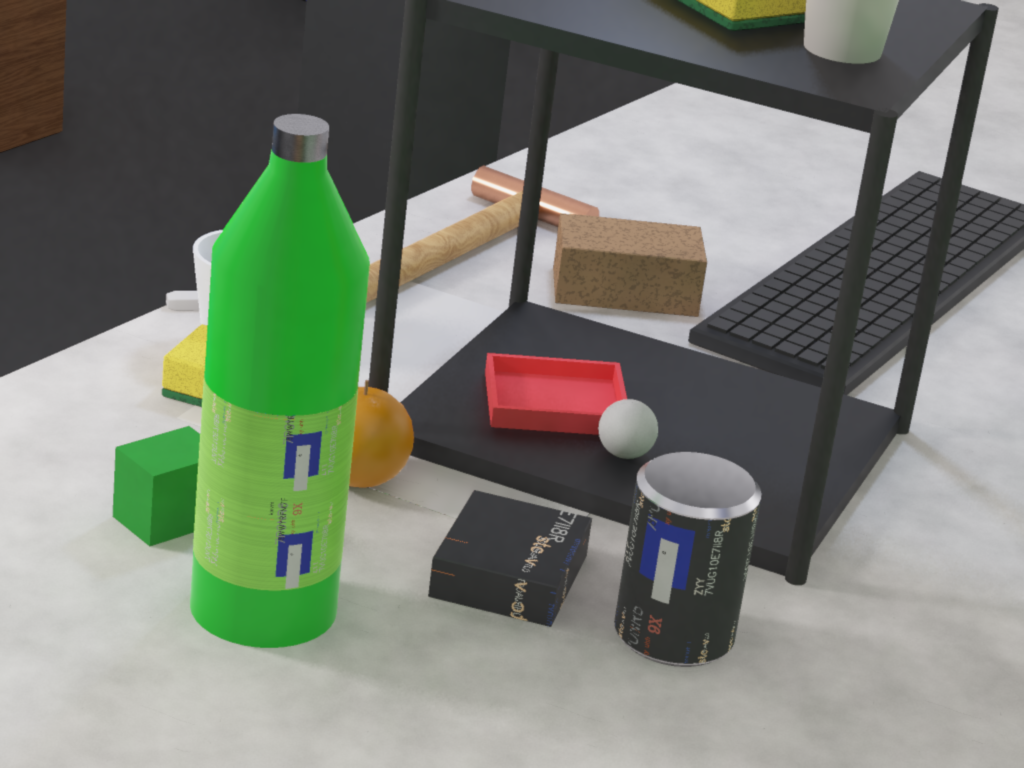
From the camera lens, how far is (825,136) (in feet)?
7.515

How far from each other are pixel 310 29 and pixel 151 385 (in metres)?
1.685

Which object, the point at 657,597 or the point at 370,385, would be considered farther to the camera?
the point at 370,385

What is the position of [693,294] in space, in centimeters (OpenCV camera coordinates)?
(13.9, -6.9, 190.6)

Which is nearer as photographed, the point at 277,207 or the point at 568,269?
the point at 277,207

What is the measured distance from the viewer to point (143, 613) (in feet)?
4.815

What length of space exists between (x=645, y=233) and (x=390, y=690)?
1.984 ft

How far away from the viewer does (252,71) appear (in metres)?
4.171

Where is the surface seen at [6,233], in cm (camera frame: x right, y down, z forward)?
(-71.3, -21.2, 350.3)

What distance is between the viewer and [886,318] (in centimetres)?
191.2

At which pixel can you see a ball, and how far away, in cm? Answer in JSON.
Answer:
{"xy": [628, 429], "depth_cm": 164.6}

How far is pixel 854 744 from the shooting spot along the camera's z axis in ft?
4.694

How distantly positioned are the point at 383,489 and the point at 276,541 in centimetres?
21.7

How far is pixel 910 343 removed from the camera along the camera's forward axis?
1.749 m

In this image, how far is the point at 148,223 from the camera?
3587mm

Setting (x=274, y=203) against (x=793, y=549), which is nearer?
(x=274, y=203)

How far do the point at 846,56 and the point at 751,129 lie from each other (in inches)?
30.75

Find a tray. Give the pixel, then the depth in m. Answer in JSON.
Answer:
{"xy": [551, 392], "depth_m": 1.737}

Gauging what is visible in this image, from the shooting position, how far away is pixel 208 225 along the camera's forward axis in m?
3.604
